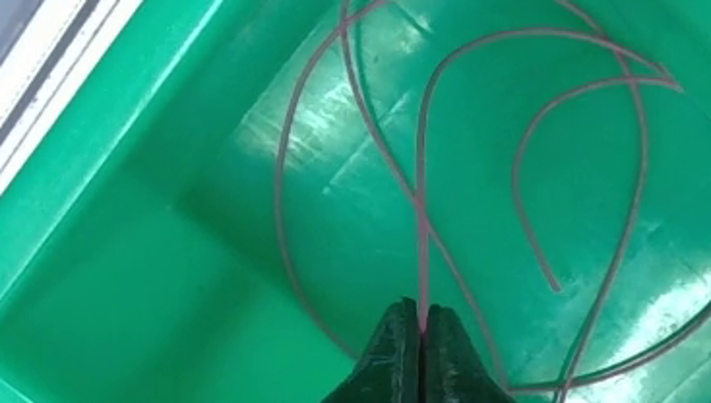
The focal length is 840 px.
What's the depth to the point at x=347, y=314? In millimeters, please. 202 mm
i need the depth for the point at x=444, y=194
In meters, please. 0.189 m
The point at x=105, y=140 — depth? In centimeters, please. 11.9 cm
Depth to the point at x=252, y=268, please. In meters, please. 0.199 m
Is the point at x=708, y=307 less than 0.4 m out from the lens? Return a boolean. true
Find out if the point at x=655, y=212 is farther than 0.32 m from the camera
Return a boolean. false
